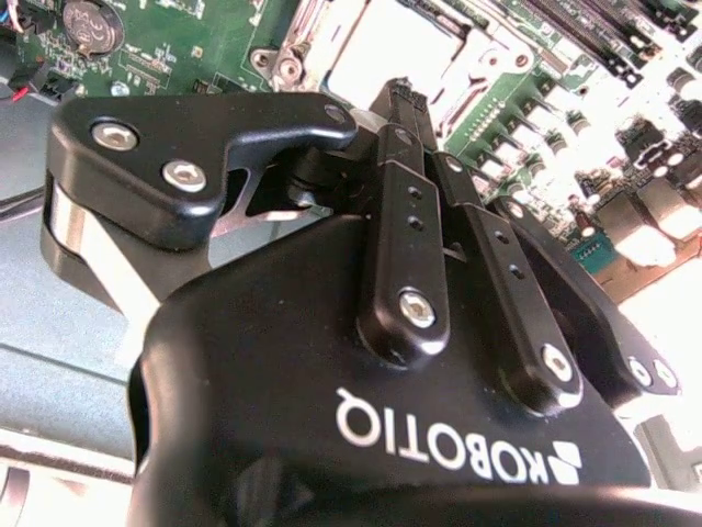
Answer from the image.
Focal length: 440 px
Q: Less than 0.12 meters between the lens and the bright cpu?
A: No
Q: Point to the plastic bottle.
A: Not in this picture
